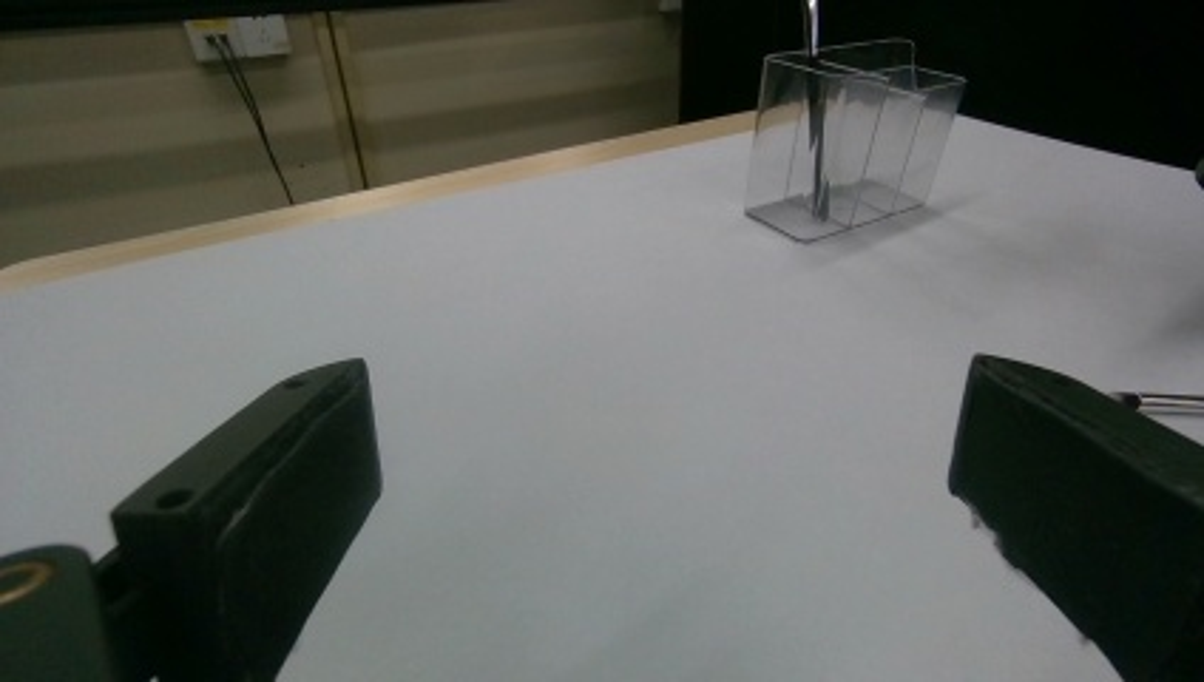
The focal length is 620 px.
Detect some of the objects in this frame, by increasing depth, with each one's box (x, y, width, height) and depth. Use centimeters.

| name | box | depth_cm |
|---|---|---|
| clear plastic pen holder | [744, 40, 221, 202] | 35.2 |
| white power outlet | [185, 14, 105, 49] | 119.7 |

